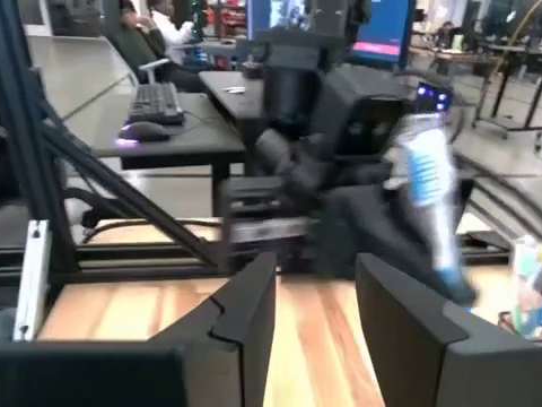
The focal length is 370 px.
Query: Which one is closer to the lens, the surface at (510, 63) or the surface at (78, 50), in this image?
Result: Between the surface at (510, 63) and the surface at (78, 50), the lens is nearest to the surface at (510, 63).
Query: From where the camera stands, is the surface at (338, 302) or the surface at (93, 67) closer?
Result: Comparing the surface at (338, 302) with the surface at (93, 67), the nearer to the camera is the surface at (338, 302).
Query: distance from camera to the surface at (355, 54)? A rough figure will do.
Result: The depth of the surface at (355, 54) is 85cm.
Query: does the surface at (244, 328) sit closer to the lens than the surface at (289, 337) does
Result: Yes
